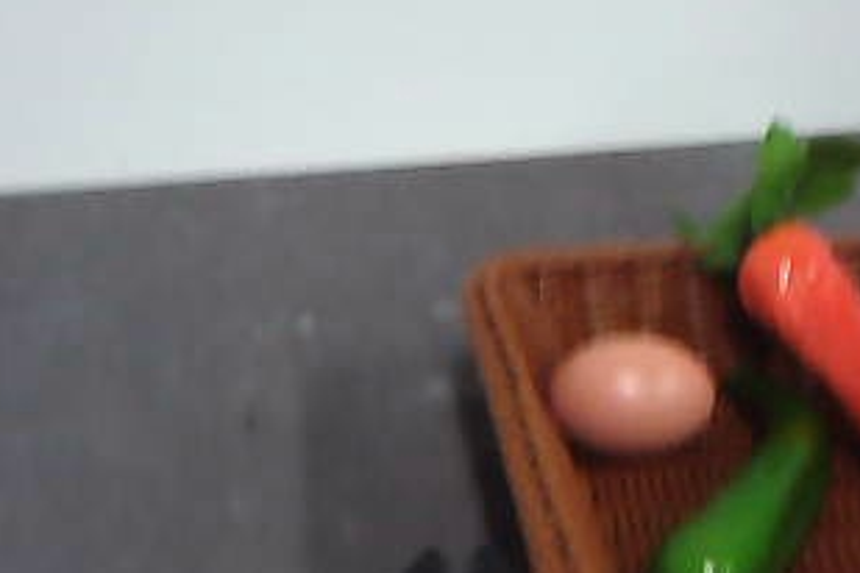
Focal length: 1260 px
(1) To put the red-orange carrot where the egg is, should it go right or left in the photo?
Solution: Left.
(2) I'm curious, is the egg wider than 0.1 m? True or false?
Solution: False.
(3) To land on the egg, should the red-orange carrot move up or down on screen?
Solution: Down.
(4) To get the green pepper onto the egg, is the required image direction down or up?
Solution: Up.
